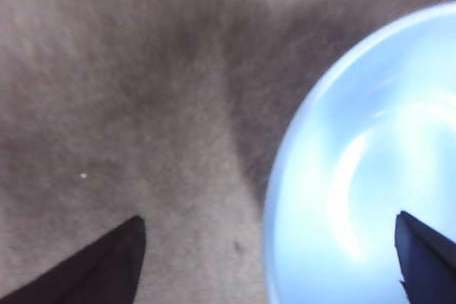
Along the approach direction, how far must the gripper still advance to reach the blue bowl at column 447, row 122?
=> Approx. 2.3 inches
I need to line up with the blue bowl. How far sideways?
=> 2.6 inches right
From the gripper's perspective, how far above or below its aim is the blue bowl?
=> 0.3 inches up
